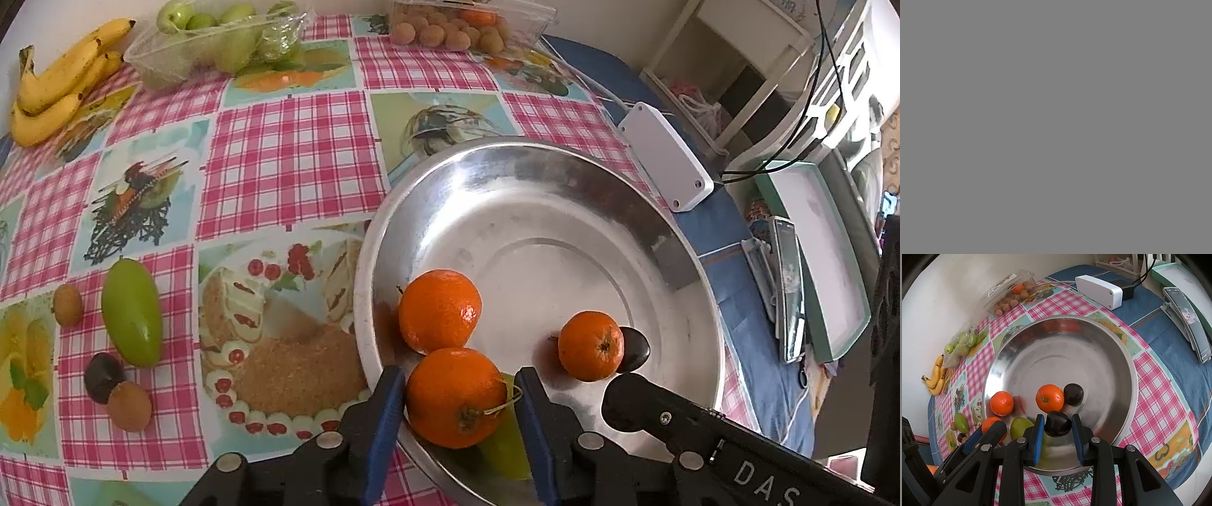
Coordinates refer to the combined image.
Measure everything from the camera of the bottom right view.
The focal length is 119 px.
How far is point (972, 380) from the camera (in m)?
0.252
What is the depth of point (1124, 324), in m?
0.160
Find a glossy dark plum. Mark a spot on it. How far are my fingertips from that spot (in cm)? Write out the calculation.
Where the fingertips would meet: at (1057, 419), depth ≈ 12.9 cm
Glossy dark plum: at (1058, 424), depth ≈ 11.4 cm
Forward = object depth - fingertip depth = 11.4 - 12.9 = -1.5 cm
Right of the fingertips ≈ 0.1 cm
Down from the fingertips ≈ 0.0 cm
Total distance = √(forward² + right² + down²) = √((-1.5)² + 0.1² + 0.0²) = 1.5 cm
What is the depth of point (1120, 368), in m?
0.129
